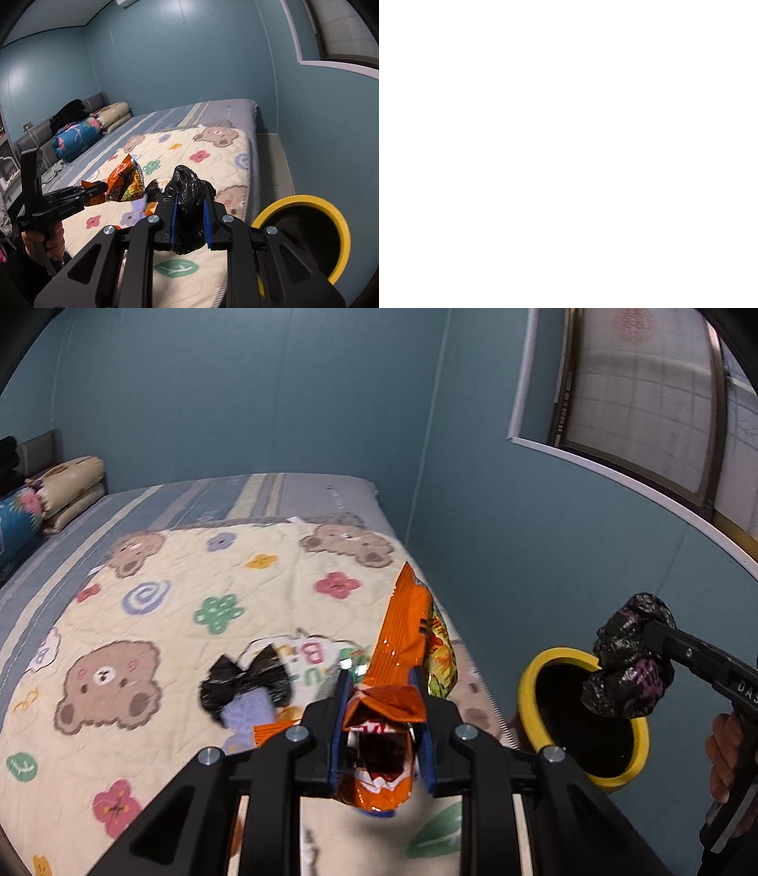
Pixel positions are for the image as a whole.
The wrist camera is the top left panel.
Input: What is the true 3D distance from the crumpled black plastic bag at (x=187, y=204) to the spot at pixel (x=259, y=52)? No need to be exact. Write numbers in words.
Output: one hundred seventy-one centimetres
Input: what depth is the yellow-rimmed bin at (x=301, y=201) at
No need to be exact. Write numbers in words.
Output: twenty-seven centimetres
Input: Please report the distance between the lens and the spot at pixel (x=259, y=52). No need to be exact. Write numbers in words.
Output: one hundred fifteen centimetres
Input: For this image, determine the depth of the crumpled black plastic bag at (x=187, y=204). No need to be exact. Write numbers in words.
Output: eleven centimetres
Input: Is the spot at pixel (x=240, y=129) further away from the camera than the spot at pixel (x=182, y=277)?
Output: yes
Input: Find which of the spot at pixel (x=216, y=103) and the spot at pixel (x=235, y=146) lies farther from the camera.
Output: the spot at pixel (x=216, y=103)
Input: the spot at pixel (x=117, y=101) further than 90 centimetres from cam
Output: yes
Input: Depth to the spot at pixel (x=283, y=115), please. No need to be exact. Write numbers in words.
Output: one hundred nineteen centimetres
